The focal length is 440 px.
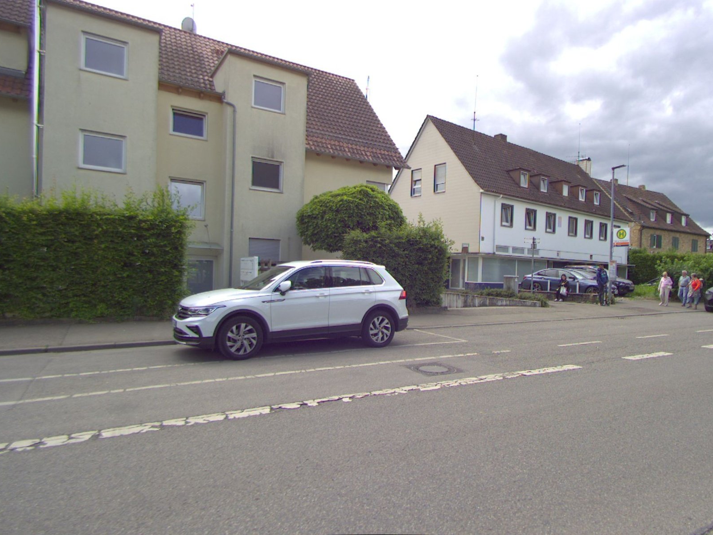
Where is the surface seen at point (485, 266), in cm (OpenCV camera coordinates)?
(804, -7, 2671)

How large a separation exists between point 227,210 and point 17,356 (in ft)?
29.6

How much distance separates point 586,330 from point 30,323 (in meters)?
12.7

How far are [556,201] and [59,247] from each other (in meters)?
30.2

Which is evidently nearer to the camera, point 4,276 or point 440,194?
point 4,276

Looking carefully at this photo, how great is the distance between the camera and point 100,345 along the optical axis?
8.17 m

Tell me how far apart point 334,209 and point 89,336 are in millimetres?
7622

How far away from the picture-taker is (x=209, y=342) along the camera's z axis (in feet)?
23.3

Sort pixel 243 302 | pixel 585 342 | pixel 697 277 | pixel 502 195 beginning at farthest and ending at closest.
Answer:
1. pixel 502 195
2. pixel 697 277
3. pixel 585 342
4. pixel 243 302

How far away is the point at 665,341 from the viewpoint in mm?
9425

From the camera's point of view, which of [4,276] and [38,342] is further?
[4,276]

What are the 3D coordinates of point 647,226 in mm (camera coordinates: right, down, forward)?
(32094, -4349, 46538)

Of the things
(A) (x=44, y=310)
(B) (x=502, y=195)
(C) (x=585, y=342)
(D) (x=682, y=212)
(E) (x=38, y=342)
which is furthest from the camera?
(D) (x=682, y=212)

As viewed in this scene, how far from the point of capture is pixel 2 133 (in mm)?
13437

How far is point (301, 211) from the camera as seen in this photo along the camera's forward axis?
14512 mm

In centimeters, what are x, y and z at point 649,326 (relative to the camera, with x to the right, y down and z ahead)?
(828, 161, 1188)

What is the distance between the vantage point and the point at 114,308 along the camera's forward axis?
34.4ft

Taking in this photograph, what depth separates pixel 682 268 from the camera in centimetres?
2094

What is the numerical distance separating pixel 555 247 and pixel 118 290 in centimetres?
2994

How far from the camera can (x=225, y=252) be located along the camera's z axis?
15.5 meters

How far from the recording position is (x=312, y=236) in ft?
48.0

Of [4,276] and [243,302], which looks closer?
[243,302]

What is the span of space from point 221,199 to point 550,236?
24.9m
